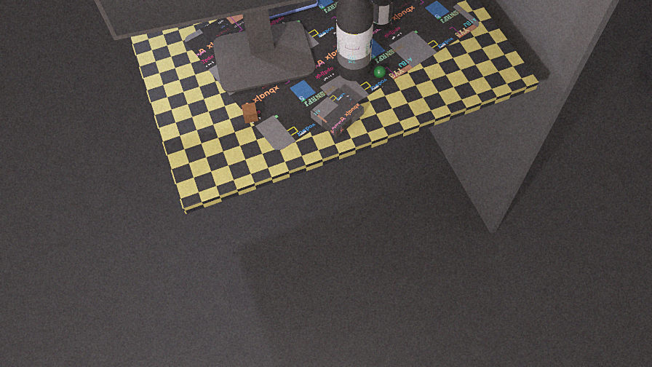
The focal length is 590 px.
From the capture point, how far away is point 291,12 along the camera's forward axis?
4.684 ft

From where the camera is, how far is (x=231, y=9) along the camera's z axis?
3.994 ft

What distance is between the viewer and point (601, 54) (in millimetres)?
2461

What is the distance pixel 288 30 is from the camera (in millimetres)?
1393

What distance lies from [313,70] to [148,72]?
38.4cm

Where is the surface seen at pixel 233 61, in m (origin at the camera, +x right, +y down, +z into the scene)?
(-0.212, -0.281, 1.352)

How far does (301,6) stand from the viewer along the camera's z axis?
1.431 meters

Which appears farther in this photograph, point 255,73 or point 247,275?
point 247,275

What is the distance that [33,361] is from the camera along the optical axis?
6.293ft

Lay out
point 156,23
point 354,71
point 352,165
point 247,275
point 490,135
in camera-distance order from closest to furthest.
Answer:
point 156,23 → point 354,71 → point 490,135 → point 247,275 → point 352,165

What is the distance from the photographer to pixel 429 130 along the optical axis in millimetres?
2305

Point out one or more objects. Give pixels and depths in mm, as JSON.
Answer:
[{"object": "monitor", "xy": [229, 49], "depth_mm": 1369}, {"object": "box", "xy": [337, 112], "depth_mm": 1252}, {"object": "block", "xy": [249, 113], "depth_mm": 1255}]

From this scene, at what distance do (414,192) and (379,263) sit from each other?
12.32 inches

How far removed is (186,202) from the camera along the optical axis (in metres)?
1.190

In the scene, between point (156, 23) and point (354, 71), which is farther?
point (354, 71)

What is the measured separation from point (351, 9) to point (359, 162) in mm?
1129

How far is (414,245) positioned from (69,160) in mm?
1367

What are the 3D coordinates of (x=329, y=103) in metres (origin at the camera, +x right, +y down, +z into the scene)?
(0.007, -0.173, 1.265)
